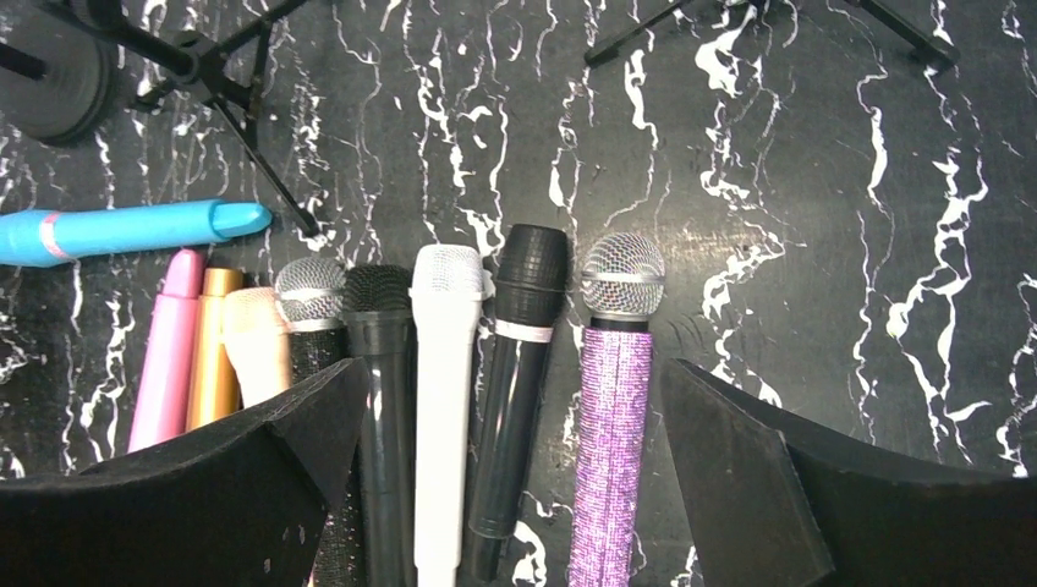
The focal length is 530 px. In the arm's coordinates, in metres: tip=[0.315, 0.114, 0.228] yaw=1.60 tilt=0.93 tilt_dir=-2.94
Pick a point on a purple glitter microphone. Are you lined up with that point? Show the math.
Purple glitter microphone: at (624, 272)
Where the gripper would land if lowered vertically: (576, 336)
Offset right in the image: about 0.034 m
Offset up in the image: about 0.039 m
Image right, in the arm's axes = (cos(yaw), sin(yaw)) = (cos(1.60), sin(1.60)) = (-0.029, 1.000)
Image up, in the arm's axes = (-sin(yaw), cos(yaw)) = (-1.000, -0.029)
Move = offset right * image right + offset up * image up = 0.034 * (-0.029, 1.000) + 0.039 * (-1.000, -0.029) = (-0.040, 0.033) m
Goal = tip + move = (0.315, 0.114) + (-0.040, 0.033) = (0.275, 0.147) m
Distance to move = sqrt((-0.040)^2 + 0.033^2) = 0.052 m
Lined up (within 0.02 m)? 0.052 >= 0.02, so no
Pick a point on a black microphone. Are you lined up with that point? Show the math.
Black microphone: at (531, 280)
Where the gripper would land if lowered vertically: (576, 336)
Offset right in the image: about -0.021 m
Offset up in the image: about 0.036 m
Image right, in the arm's axes = (cos(yaw), sin(yaw)) = (cos(1.60), sin(1.60)) = (-0.029, 1.000)
Image up, in the arm's axes = (-sin(yaw), cos(yaw)) = (-1.000, -0.029)
Move = offset right * image right + offset up * image up = -0.021 * (-0.029, 1.000) + 0.036 * (-1.000, -0.029) = (-0.035, -0.022) m
Goal = tip + move = (0.315, 0.114) + (-0.035, -0.022) = (0.280, 0.092) m
Distance to move = sqrt((-0.035)^2 + (-0.022)^2) = 0.041 m
Lined up (within 0.02 m)? 0.041 >= 0.02, so no
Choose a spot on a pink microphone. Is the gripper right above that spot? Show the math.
Pink microphone: at (160, 415)
Where the gripper would land if lowered vertically: (576, 336)
Offset right in the image: about -0.301 m
Offset up in the image: about -0.056 m
Image right, in the arm's axes = (cos(yaw), sin(yaw)) = (cos(1.60), sin(1.60)) = (-0.029, 1.000)
Image up, in the arm's axes = (-sin(yaw), cos(yaw)) = (-1.000, -0.029)
Move = offset right * image right + offset up * image up = -0.301 * (-0.029, 1.000) + (-0.056) * (-1.000, -0.029) = (0.065, -0.299) m
Goal = tip + move = (0.315, 0.114) + (0.065, -0.299) = (0.380, -0.185) m
Distance to move = sqrt(0.065^2 + (-0.299)^2) = 0.306 m
Lined up (within 0.02 m)? 0.306 >= 0.02, so no
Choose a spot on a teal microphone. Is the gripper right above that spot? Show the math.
Teal microphone: at (48, 237)
Where the gripper would land if lowered vertically: (576, 336)
Offset right in the image: about -0.392 m
Offset up in the image: about 0.076 m
Image right, in the arm's axes = (cos(yaw), sin(yaw)) = (cos(1.60), sin(1.60)) = (-0.029, 1.000)
Image up, in the arm's axes = (-sin(yaw), cos(yaw)) = (-1.000, -0.029)
Move = offset right * image right + offset up * image up = -0.392 * (-0.029, 1.000) + 0.076 * (-1.000, -0.029) = (-0.065, -0.394) m
Goal = tip + move = (0.315, 0.114) + (-0.065, -0.394) = (0.250, -0.280) m
Distance to move = sqrt((-0.065)^2 + (-0.394)^2) = 0.399 m
Lined up (within 0.02 m)? 0.399 >= 0.02, so no
